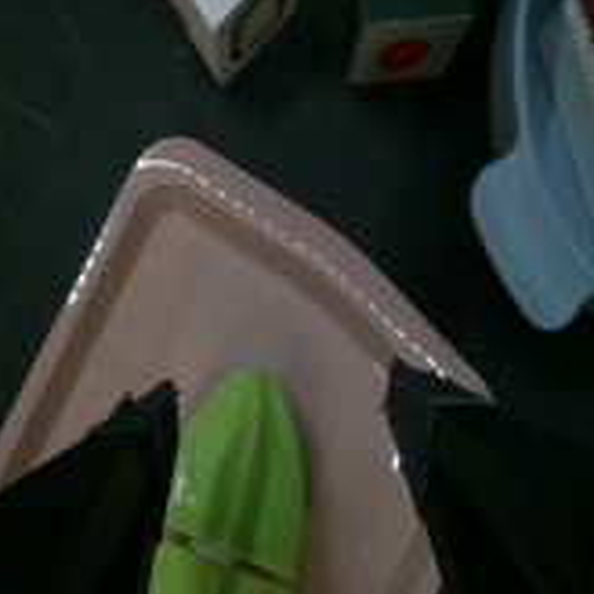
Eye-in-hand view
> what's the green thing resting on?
it's resting on a pinkish tray.
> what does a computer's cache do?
it keeps often-used data close at hand so it can be fetched faster.
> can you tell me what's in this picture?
a dim view from a gripper over a pinkish tray holding a ridged green toy-like vegetable, with a light blue container and two small boxes nearby on a dark surface.
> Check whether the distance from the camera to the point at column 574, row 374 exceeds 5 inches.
Yes
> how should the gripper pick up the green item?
close the fingers gently on its two long sides, since it has a seam across it and might come apart.
